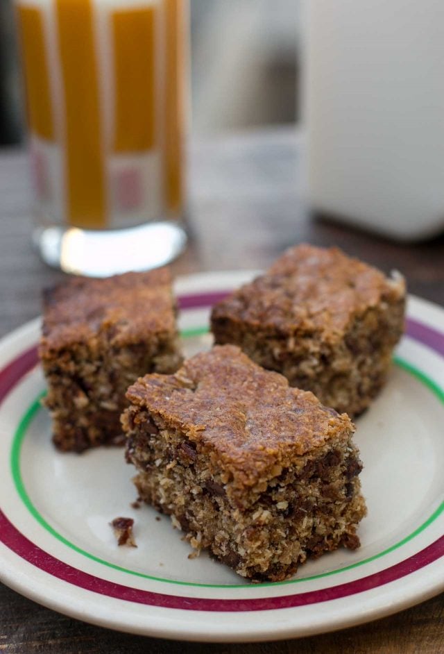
The camera depth at the oat bar square at column 245, row 464 is 0.34 meters.
The 3D distance between the glass base at column 110, row 248 and the oat bar square at column 245, row 464 comes to 0.21 meters.
From the viewpoint of this photo, the glass base is 0.53 meters away.
Of the point at column 411, row 175 and the point at column 72, row 405, the camera is closer to the point at column 72, row 405.
